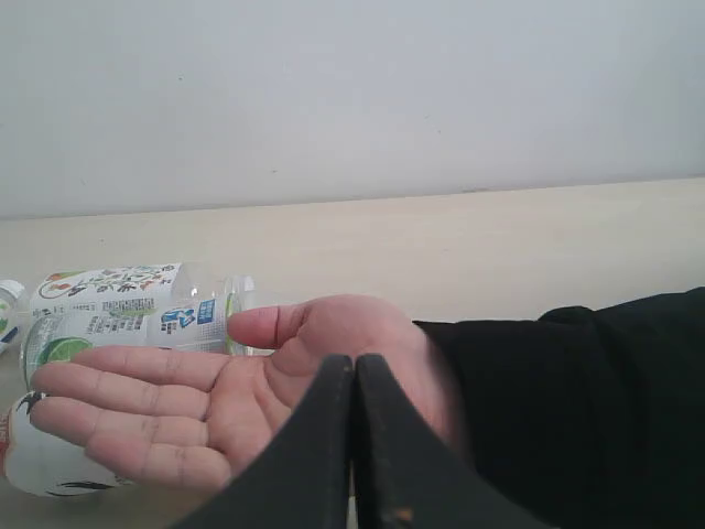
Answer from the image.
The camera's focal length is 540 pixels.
> Which way should I push the bottle at x=42, y=465 to get it closer to the black sleeve at x=584, y=399: left or right, from the camera's view?
right
> If the black sleeve at x=584, y=399 were nudged slightly leftward in the image, would it get farther sideways from the bottle at x=42, y=465?
no
